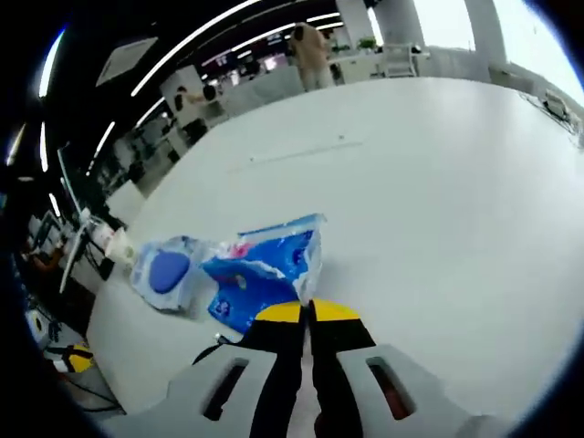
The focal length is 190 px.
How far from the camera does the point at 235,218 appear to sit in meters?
0.28

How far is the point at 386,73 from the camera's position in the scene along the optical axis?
2.12 metres

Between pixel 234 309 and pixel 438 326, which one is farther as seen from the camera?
pixel 234 309

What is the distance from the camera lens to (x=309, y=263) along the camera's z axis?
0.12 metres

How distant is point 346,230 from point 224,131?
2.506ft

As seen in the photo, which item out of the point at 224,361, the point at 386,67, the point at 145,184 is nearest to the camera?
the point at 224,361

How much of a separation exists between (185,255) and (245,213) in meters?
0.11

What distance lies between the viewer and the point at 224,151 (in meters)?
0.54

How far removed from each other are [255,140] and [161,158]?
448.0 centimetres

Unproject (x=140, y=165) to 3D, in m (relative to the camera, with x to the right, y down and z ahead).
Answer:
(-3.916, -1.192, 3.416)

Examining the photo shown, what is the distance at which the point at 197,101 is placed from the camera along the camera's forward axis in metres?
2.50

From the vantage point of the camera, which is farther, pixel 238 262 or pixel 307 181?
pixel 307 181

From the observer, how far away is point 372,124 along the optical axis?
13.97 inches

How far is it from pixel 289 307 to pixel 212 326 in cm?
13.9

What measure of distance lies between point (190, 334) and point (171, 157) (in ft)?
15.18

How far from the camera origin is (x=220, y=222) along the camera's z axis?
0.959 ft

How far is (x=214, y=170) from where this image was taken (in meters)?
0.46

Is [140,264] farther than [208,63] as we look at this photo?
No

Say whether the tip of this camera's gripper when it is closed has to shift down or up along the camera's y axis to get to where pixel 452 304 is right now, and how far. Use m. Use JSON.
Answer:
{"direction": "down", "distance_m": 0.020}

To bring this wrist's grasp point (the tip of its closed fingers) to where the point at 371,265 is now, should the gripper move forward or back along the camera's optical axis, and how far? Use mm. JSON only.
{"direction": "forward", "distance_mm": 41}

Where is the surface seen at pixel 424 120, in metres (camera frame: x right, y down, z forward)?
(0.261, -0.197, 0.312)

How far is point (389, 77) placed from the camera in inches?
84.38

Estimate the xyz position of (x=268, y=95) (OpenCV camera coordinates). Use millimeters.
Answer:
(-167, -622, 868)

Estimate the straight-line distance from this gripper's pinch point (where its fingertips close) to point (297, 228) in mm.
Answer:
50

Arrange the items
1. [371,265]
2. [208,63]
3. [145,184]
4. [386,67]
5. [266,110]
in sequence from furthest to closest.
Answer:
[145,184]
[208,63]
[386,67]
[266,110]
[371,265]

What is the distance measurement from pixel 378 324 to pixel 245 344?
4.47 inches

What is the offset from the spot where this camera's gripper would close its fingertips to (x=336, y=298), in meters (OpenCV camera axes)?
(0.020, 0.019, 0.031)
